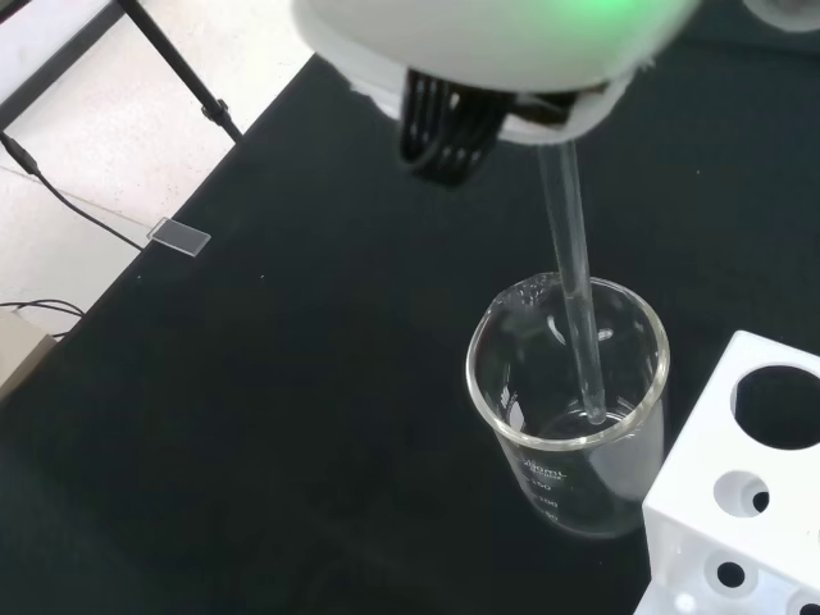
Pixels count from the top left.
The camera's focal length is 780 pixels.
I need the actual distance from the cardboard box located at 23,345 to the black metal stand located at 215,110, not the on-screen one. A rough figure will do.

approximately 696 mm

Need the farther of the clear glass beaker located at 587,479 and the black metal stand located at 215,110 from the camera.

the black metal stand

